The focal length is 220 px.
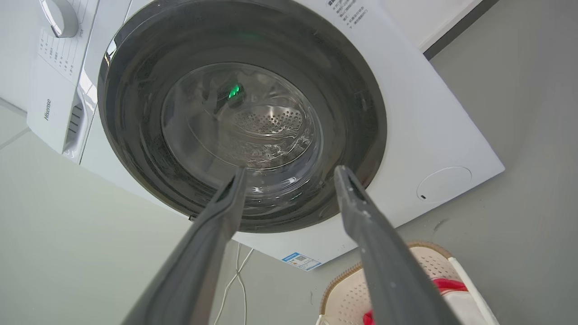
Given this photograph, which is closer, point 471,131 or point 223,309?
point 471,131

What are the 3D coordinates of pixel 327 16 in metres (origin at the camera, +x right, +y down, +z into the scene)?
(0.054, -0.191, 0.292)

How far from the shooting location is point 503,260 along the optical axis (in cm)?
40.4

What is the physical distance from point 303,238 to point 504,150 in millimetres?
539

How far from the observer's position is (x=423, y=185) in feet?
1.61

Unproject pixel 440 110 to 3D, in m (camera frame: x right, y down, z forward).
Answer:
(0.263, -0.086, 0.375)

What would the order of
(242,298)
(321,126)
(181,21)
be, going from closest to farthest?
(181,21), (321,126), (242,298)

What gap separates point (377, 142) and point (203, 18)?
31.2cm

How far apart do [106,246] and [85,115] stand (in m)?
1.11

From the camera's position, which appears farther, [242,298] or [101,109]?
[242,298]

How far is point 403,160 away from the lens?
0.45m

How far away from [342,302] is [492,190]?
16.69 inches

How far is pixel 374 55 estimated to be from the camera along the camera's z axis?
320mm

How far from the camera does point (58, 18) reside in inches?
12.71

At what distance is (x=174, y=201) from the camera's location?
50.7cm

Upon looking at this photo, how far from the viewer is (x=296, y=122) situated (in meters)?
0.46

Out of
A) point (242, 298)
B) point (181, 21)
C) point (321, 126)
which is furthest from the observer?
point (242, 298)

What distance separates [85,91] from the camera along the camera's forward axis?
39.1cm

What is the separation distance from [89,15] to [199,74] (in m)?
0.18

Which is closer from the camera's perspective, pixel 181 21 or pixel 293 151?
pixel 181 21

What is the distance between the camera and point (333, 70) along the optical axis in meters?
0.31

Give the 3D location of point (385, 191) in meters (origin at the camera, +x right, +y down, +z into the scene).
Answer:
(0.223, 0.070, 0.503)

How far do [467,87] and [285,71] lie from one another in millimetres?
669
